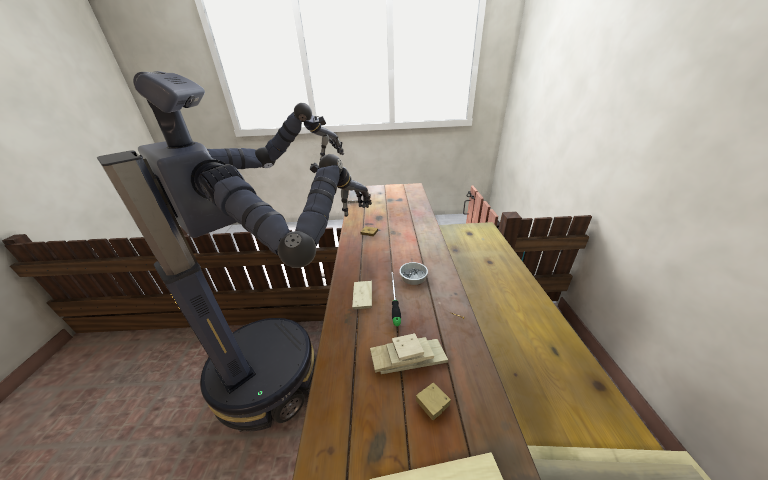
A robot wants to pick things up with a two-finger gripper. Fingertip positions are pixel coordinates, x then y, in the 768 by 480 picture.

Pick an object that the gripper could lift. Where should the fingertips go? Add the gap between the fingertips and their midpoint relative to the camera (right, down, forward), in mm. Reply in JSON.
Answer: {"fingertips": [[416, 412], [440, 385]], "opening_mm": 83, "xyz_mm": [98, 346, 606]}

